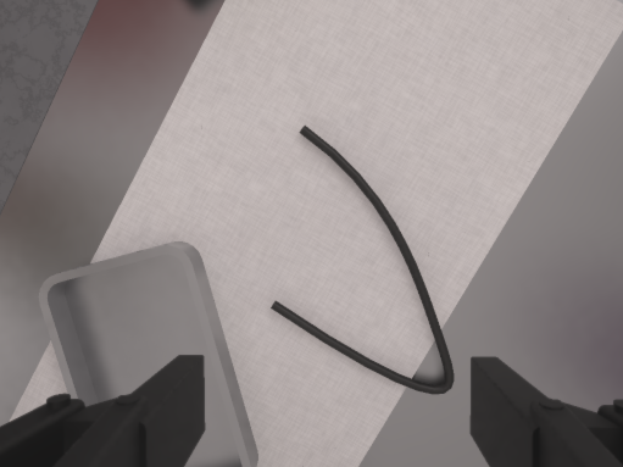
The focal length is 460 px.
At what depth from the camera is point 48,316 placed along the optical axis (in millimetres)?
324

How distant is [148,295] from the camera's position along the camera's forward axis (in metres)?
0.34

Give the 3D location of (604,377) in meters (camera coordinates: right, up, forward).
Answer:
(0.212, -0.104, 0.332)

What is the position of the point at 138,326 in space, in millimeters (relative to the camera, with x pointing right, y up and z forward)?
(-128, -68, 342)

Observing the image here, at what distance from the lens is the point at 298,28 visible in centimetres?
31.4

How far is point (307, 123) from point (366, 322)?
0.15 metres

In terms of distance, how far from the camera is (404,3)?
1.009 feet

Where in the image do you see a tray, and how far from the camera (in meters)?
(143, 335), 0.342 meters

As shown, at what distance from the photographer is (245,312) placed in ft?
1.11

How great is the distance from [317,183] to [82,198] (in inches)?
6.86

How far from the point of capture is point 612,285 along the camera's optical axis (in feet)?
1.06

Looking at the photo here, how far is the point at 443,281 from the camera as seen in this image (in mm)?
328

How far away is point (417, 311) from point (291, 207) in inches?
4.63

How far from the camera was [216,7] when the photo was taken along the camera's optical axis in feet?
1.04

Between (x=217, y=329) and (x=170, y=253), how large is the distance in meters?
0.07
